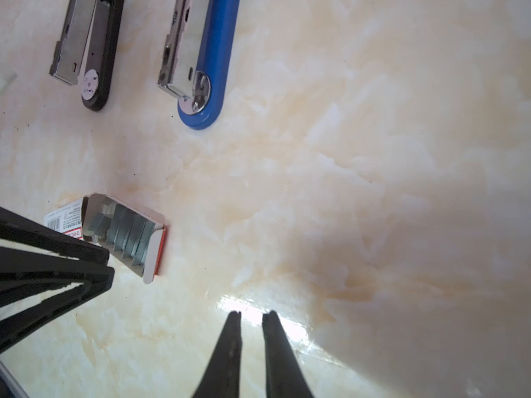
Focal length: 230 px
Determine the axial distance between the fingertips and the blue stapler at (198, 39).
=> About 11.2 cm along the axis.
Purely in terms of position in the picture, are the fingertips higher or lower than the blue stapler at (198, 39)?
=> In the picture, the fingertips appear lower than the blue stapler at (198, 39).
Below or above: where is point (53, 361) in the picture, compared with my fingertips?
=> Point (53, 361) appears below the fingertips in the picture.
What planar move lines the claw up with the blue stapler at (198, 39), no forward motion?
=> The offset is 3.1 cm left and 10.3 cm up.
